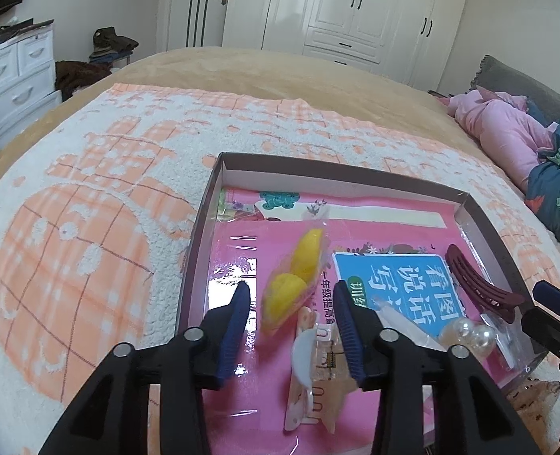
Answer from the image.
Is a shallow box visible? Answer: Yep.
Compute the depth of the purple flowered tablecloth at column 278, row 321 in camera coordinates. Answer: Not found.
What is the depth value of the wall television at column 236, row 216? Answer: Wall television not visible.
